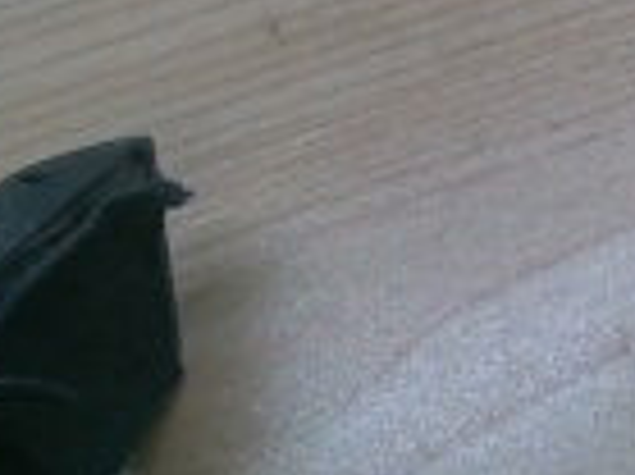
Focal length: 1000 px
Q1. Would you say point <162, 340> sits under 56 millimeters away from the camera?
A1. No

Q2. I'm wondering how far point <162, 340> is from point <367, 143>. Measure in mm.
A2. Approximately 30 millimeters.

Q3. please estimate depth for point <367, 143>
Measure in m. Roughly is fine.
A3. It's 0.11 meters away.

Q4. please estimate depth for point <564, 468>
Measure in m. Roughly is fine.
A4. About 0.09 meters from the camera.

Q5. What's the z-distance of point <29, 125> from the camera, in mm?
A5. Approximately 121 millimeters.

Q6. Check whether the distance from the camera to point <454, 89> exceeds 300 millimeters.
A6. No

